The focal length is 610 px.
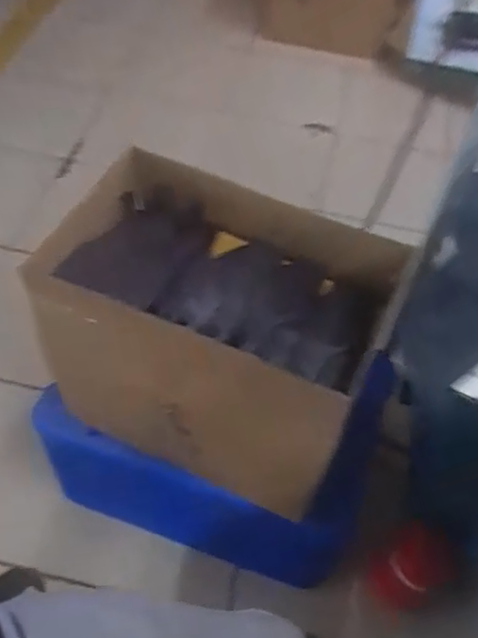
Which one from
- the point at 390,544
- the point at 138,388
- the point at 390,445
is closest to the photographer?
the point at 138,388

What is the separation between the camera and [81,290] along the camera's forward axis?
76.9 centimetres

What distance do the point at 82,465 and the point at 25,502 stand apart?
594 millimetres

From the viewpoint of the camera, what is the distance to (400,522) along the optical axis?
3.755 feet

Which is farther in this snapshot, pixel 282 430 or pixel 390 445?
pixel 390 445

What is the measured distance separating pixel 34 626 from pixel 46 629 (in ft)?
0.04

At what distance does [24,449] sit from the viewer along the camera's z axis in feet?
5.03

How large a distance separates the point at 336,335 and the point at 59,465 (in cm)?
60.6

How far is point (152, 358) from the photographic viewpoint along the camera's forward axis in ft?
2.65

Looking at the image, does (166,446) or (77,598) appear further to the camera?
(166,446)

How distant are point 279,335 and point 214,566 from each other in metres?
1.02

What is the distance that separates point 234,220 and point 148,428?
0.34m

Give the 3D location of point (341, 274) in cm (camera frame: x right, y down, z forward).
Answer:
(15.3, -6.5, 91.9)

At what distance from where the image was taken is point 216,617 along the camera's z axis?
64.8cm

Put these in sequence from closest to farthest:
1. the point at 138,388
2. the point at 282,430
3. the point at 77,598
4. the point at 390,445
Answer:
1. the point at 77,598
2. the point at 282,430
3. the point at 138,388
4. the point at 390,445

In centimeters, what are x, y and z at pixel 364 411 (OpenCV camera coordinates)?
(25.3, 18.7, 121.7)

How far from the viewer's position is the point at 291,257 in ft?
3.10

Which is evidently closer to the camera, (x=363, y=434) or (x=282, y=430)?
(x=282, y=430)

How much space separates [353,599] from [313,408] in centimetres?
60.4

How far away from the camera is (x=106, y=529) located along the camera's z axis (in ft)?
5.29

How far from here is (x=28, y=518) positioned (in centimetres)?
158.2

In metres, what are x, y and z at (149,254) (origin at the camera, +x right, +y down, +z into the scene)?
(-0.130, -0.092, 0.903)

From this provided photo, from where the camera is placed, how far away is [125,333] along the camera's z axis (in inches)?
31.08
